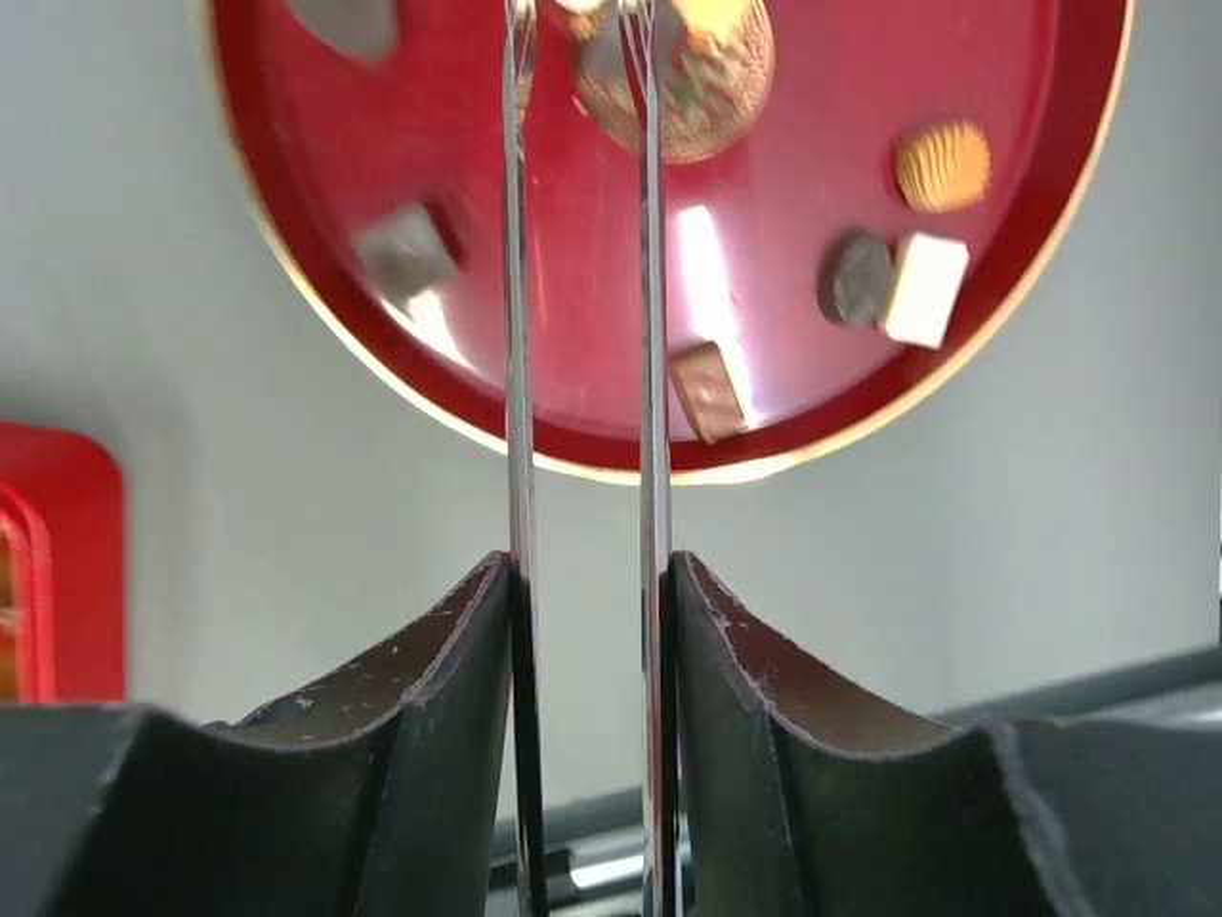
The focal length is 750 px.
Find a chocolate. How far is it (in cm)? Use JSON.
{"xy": [701, 381], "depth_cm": 28.1}
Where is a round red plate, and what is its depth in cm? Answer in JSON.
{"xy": [346, 142], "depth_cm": 25.9}
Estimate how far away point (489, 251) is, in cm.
27.4
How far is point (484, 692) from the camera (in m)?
0.10
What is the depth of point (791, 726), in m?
0.07
